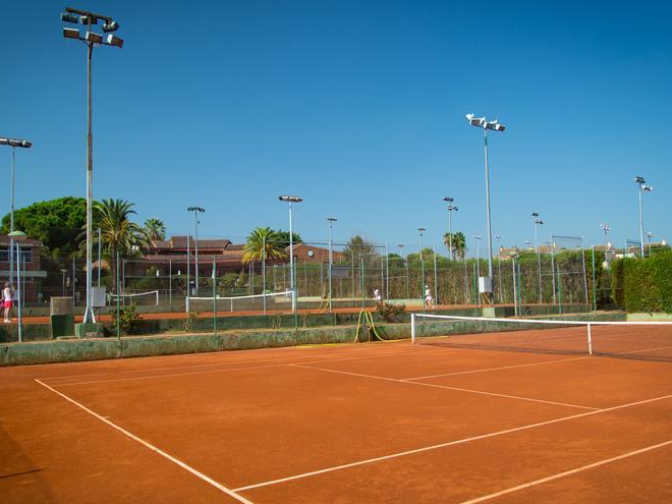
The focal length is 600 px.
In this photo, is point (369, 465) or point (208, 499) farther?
point (369, 465)

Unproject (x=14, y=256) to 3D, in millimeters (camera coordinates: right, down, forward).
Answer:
(-13969, 182, 26055)

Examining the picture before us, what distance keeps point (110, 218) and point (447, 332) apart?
39497 mm

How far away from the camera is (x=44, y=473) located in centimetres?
583

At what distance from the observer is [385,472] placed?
18.6ft

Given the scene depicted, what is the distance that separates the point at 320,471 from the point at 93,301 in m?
15.0

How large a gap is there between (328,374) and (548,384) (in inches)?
181

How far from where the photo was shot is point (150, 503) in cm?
496

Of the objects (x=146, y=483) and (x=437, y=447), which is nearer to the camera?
(x=146, y=483)

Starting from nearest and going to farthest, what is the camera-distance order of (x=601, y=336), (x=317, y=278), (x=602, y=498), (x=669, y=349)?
(x=602, y=498) < (x=669, y=349) < (x=601, y=336) < (x=317, y=278)

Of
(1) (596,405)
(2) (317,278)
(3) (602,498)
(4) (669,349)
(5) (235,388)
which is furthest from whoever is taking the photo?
(2) (317,278)

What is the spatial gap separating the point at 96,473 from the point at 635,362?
12230 mm

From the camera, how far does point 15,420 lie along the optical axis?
333 inches

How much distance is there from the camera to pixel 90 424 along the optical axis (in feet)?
26.9

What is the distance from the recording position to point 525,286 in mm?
34851

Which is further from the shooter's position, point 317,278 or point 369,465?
point 317,278

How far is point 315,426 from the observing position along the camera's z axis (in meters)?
7.84

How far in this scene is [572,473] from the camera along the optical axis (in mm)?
5518

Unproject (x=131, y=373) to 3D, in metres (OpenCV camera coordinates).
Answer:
(-4.79, 2.84, 14.08)

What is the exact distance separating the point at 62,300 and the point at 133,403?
405 inches

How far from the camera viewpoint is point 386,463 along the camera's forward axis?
19.7ft

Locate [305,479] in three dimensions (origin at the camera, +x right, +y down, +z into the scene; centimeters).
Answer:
(-28, 210, 556)

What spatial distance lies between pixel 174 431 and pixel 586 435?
5013mm
